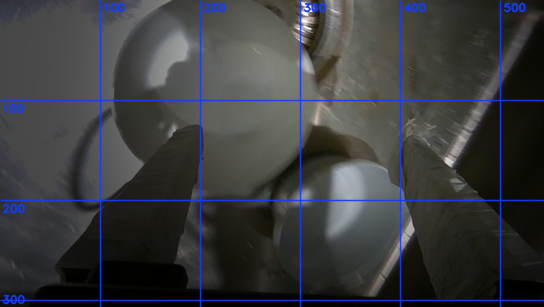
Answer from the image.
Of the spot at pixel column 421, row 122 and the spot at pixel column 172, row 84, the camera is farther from the spot at pixel column 421, row 122.
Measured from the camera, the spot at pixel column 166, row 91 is 217 millimetres away.
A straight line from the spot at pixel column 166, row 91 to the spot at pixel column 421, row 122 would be 251 millimetres long.
